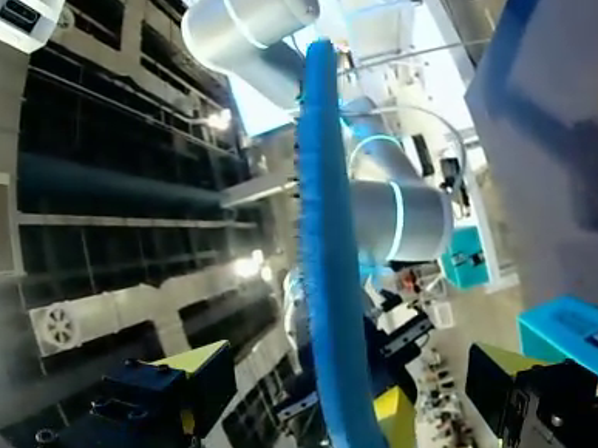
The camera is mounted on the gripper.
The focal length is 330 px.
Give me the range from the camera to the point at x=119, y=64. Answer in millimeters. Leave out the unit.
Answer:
5027
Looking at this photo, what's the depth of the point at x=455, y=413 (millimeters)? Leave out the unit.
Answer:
6655
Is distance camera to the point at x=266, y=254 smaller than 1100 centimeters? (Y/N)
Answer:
Y
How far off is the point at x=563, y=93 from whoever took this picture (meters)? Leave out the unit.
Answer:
0.388
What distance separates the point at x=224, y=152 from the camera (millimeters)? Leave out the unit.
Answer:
7482
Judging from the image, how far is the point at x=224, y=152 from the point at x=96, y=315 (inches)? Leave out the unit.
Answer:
185.0
